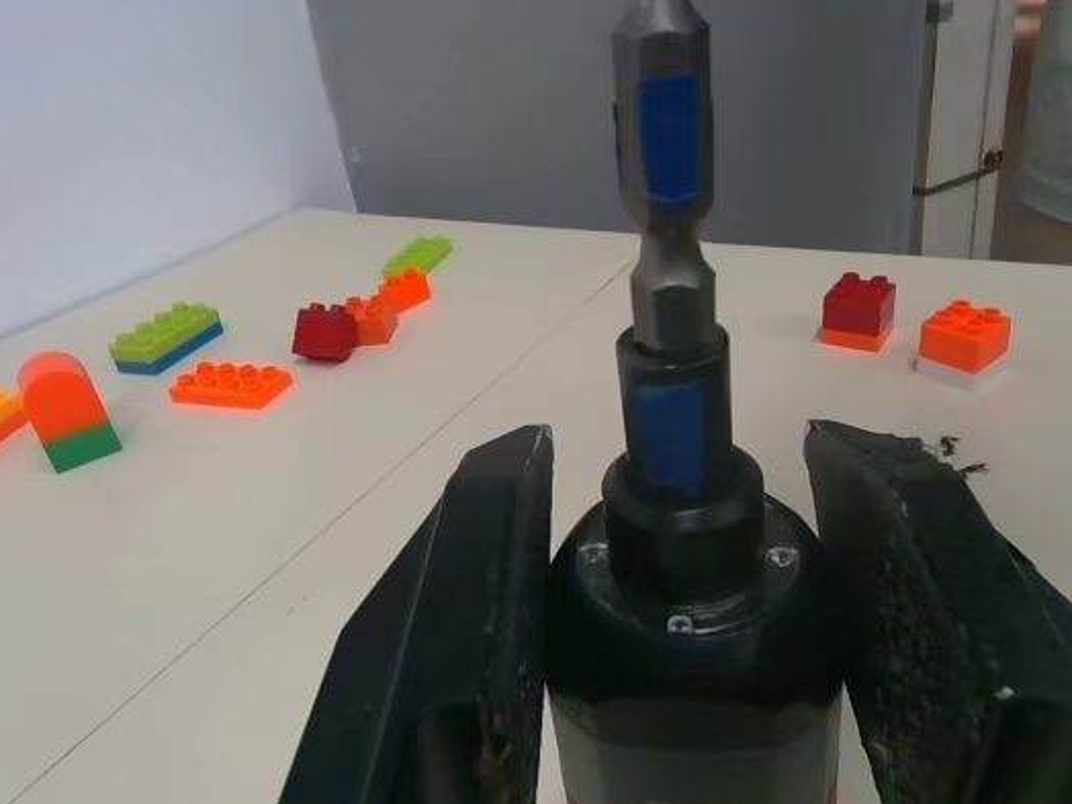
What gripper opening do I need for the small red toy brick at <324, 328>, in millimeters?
34 millimeters
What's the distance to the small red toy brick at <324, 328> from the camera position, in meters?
0.449 meters
